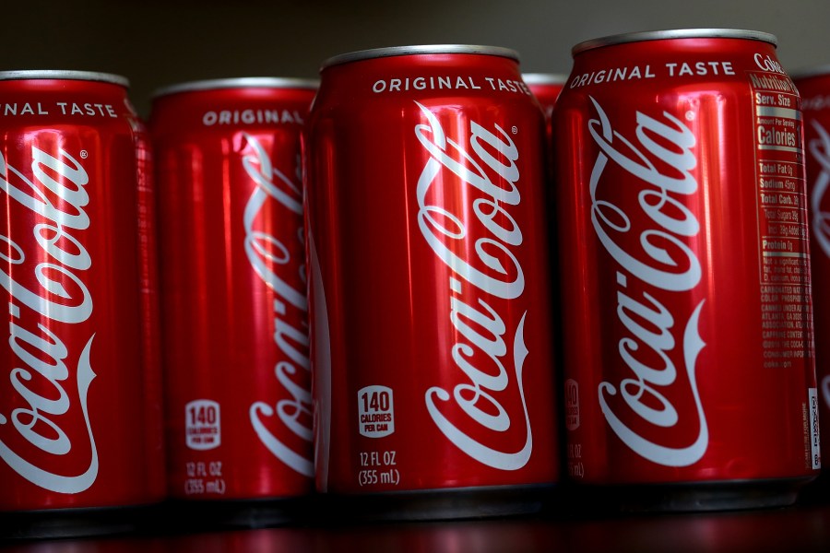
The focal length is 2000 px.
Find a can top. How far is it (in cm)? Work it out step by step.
Position in the image: (676, 36)
Edges: (571, 49), (772, 34)
Apparent span = √((772 - 571)² + (49 - 34)²) = 202 px
Real span ≈ 5.3 cm
Depth = focal length × real span / apparent span = 2000 × 5.3 / 202 = 52.5 cm
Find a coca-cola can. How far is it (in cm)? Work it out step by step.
Position in the image: (686, 273)
Edges: (671, 33), (697, 509)
Apparent span = √((697 - 671)² + (509 - 33)²) = 477 px
Real span ≈ 12.2 cm
Depth = focal length × real span / apparent span = 2000 × 12.2 / 477 = 51.2 cm
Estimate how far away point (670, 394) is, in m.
0.507
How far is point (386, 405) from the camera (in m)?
0.516
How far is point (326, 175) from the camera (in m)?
0.531
